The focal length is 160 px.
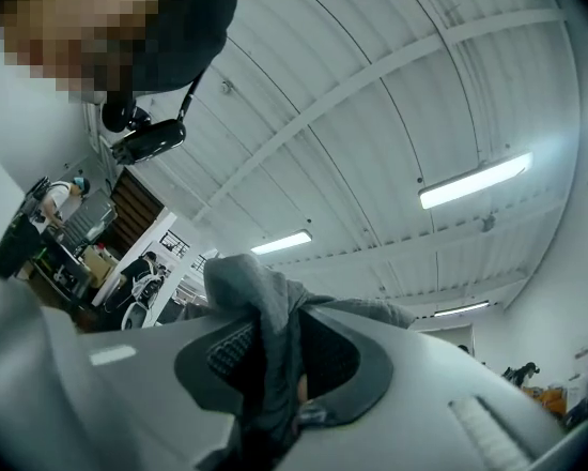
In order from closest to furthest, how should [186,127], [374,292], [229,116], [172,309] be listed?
[229,116], [186,127], [172,309], [374,292]

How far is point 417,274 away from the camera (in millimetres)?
2320

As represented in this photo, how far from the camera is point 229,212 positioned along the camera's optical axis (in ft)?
8.265

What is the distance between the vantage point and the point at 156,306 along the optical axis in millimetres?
2020

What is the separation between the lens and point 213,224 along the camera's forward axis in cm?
298.1

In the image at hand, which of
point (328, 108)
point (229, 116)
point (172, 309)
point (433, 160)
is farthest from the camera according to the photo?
point (172, 309)

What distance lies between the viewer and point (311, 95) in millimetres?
1033

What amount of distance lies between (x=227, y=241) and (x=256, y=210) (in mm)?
1404

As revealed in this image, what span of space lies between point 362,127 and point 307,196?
93.5cm

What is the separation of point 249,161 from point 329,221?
120.0 centimetres

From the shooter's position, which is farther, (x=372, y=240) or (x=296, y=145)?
(x=372, y=240)

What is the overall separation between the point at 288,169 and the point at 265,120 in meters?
0.548

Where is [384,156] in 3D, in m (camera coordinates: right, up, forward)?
(0.816, 0.693, 1.240)

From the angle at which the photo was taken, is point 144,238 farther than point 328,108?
Yes

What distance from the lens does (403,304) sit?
9.395 ft

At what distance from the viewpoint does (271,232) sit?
2596 millimetres

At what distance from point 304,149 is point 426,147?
1108mm

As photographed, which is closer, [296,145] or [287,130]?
[287,130]

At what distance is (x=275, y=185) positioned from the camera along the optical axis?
1.843 meters

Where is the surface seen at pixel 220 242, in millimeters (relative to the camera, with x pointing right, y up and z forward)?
(-1524, -157, 3169)

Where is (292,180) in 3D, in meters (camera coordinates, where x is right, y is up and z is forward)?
(-0.016, 0.613, 1.722)

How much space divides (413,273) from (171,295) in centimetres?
411.4

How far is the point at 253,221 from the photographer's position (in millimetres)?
2499
